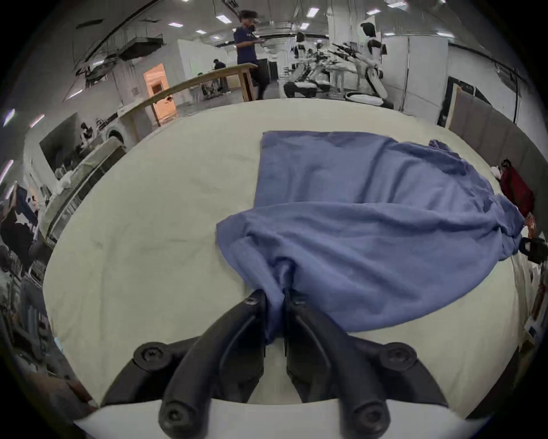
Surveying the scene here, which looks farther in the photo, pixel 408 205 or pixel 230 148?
pixel 230 148

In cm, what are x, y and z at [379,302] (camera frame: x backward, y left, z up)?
(-12.2, -10.2, -8.0)

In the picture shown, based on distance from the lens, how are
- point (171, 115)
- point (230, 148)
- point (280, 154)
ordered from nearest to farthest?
point (280, 154) → point (230, 148) → point (171, 115)

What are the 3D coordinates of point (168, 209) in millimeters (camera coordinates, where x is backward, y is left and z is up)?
(-210, 159, 15)

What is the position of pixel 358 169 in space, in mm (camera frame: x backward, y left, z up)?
(-217, -127, 77)

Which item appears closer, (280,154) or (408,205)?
(408,205)

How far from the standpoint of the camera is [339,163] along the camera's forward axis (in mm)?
229

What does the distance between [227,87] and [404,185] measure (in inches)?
281.44

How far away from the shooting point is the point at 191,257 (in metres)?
0.16

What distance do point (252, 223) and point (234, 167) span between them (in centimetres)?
12.6

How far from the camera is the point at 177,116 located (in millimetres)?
3993

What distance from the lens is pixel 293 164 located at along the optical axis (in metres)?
0.24

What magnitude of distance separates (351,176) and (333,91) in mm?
4682

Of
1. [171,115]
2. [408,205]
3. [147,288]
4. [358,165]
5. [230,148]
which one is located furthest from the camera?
[171,115]

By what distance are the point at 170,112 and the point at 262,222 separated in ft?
25.21

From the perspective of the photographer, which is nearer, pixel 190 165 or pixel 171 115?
pixel 190 165

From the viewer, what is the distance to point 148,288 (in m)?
0.13

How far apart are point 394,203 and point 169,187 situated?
1.176 feet

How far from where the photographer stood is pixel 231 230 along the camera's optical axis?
0.17 m

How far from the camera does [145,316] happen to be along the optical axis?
11.2 cm

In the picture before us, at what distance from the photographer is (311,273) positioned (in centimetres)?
14.0

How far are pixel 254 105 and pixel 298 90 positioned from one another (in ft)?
9.61

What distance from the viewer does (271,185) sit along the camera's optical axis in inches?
8.43
